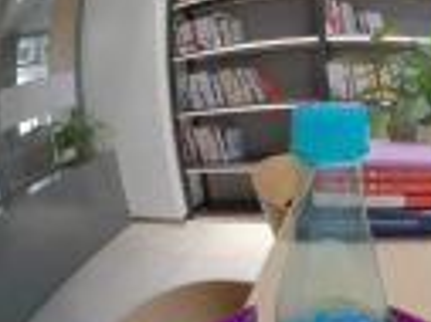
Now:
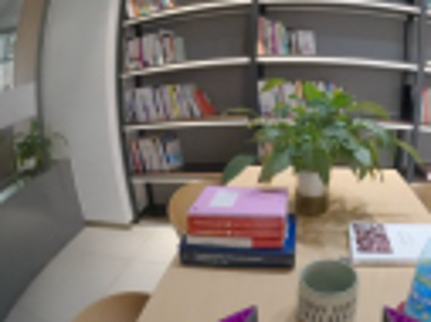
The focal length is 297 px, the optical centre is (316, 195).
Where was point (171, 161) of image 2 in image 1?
[231, 150]
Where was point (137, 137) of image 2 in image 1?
[192, 125]
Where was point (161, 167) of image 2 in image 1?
[219, 157]
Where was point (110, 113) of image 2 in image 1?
[161, 99]
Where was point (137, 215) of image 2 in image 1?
[191, 209]
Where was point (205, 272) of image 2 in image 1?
[335, 246]
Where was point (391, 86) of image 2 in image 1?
out of view
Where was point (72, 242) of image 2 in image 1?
[117, 238]
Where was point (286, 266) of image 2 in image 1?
out of view
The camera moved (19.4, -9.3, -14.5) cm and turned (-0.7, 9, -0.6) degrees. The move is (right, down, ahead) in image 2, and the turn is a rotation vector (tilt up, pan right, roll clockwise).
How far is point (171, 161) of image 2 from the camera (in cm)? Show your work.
In image 1: (231, 150)
Lens distortion: too large to triangulate
Depth by eye ≈ 211.9 cm
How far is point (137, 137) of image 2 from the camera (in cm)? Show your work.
In image 1: (192, 125)
Lens distortion: too large to triangulate
Depth by eye ≈ 213.9 cm
